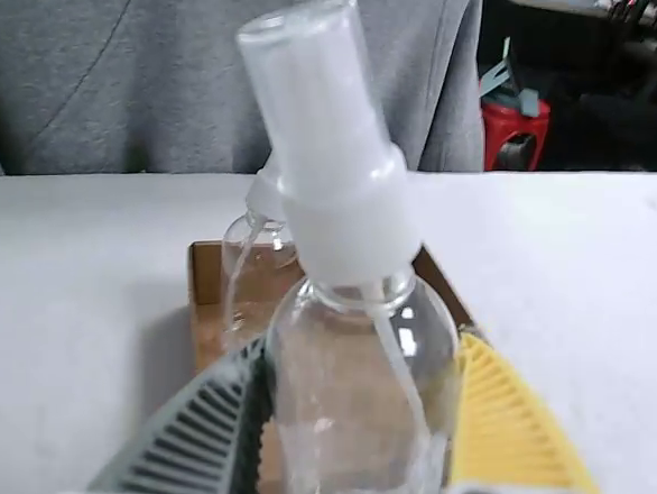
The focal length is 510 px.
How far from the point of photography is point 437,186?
1.649 feet

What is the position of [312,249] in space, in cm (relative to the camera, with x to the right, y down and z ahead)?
(-0.3, 0.1, 9.1)

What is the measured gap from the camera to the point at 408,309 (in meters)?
0.10

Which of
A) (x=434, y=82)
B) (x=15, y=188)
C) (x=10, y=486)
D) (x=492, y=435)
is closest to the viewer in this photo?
(x=492, y=435)

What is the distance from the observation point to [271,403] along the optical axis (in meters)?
0.12

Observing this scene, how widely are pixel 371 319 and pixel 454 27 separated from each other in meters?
0.48

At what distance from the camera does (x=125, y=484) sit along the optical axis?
0.260 feet

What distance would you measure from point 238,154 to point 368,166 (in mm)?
439

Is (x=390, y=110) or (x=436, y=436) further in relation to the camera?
(x=390, y=110)

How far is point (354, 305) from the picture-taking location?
9.7 centimetres

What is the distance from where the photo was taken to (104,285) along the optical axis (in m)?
0.34

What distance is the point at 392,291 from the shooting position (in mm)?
97

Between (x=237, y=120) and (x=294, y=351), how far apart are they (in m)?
0.41

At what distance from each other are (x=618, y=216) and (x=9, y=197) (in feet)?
1.82

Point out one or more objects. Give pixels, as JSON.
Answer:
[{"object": "clear bottle", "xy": [353, 423]}]

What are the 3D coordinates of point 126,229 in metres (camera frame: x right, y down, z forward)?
(-0.155, -0.013, 0.392)

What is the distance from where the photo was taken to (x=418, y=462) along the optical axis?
0.11 meters

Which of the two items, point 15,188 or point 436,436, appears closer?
point 436,436
